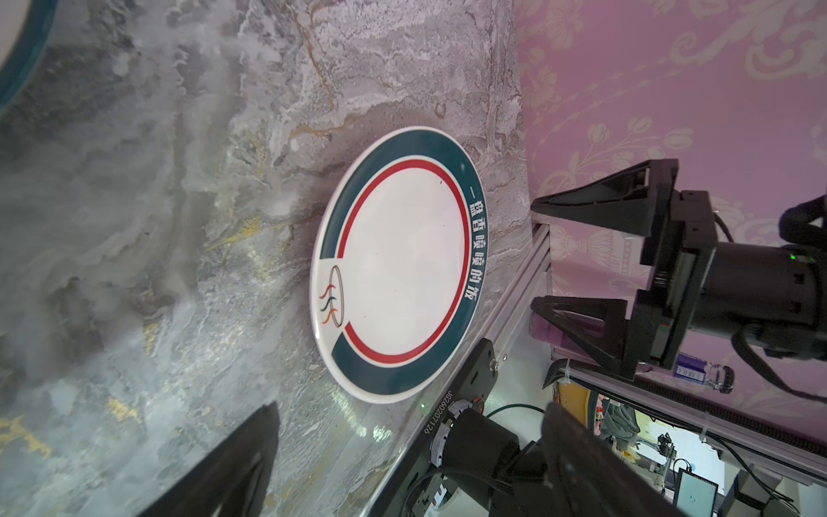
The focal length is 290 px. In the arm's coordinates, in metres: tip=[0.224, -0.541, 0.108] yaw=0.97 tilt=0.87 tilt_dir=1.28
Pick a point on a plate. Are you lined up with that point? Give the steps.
Plate: pixel (400, 252)
Going straight down, the gripper lands at: (275, 329)
Error right in the picture ≈ 0.090 m
Error up in the picture ≈ 0.025 m
Picture right, in the arm's axes = (cos(yaw), sin(yaw)) = (cos(0.97), sin(0.97)) = (0.565, 0.825)
Picture up, in the arm's axes = (-sin(yaw), cos(yaw)) = (-0.825, 0.565)
Move = error right * picture right + error up * picture up = 0.090 * (0.565, 0.825) + 0.025 * (-0.825, 0.565) = (0.030, 0.088) m
New position = tip + move = (0.224, -0.541) + (0.030, 0.088) = (0.254, -0.453) m
Distance to move = sqrt(0.030^2 + 0.088^2) = 0.093 m
Lined up (within 0.02 m)? 0.093 >= 0.02, so no
